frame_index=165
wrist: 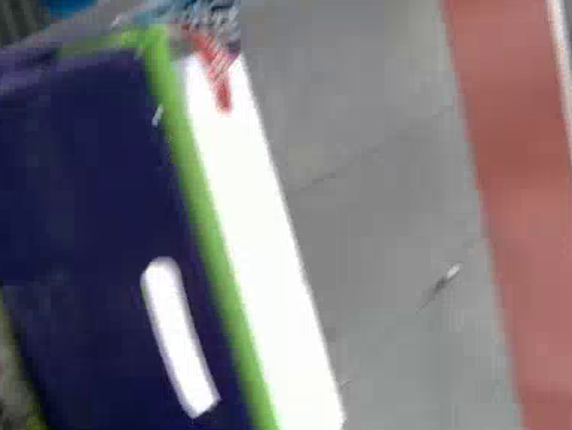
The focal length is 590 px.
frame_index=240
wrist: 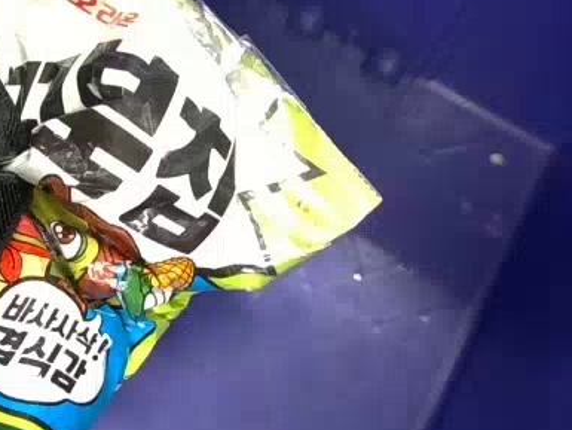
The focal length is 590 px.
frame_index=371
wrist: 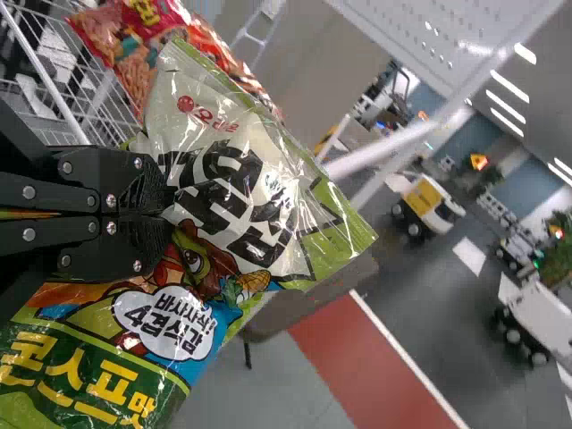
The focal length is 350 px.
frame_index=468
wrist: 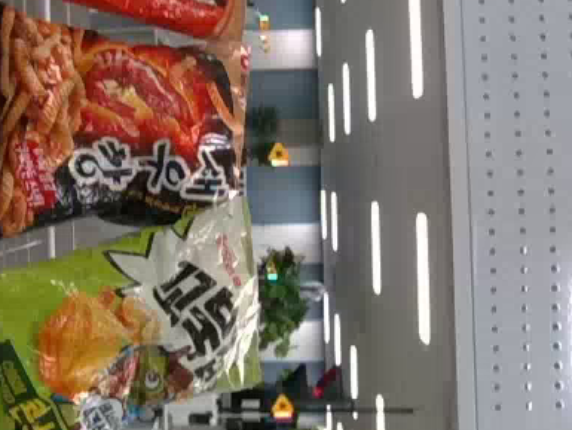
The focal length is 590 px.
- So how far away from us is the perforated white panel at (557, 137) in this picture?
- 50.5 centimeters
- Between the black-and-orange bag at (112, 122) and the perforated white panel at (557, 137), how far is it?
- 36.2 centimeters
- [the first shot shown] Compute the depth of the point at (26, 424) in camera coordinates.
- 51.4 centimeters
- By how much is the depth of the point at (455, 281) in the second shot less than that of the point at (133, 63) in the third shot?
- 37.0 centimeters
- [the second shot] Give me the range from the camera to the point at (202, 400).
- 28.4 centimeters
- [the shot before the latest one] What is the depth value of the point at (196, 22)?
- 66.9 centimeters
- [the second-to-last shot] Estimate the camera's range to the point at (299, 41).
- 171.0 centimeters
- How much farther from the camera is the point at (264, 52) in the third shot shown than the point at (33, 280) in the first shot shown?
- 132.3 centimeters
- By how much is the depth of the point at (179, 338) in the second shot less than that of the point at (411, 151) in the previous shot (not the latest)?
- 20.8 centimeters
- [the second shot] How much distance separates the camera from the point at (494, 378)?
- 26.2 centimeters
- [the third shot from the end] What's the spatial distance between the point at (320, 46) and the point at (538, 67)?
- 11.4 centimeters
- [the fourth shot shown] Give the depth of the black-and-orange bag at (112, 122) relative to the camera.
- 40.3 centimeters
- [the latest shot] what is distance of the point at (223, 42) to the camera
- 46.9 centimeters
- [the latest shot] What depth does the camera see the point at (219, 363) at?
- 45.8 centimeters
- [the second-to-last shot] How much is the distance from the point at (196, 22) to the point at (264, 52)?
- 120.0 centimeters
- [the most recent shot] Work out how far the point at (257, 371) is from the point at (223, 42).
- 27.9 centimeters
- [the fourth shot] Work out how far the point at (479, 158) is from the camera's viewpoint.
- 50.0 centimeters
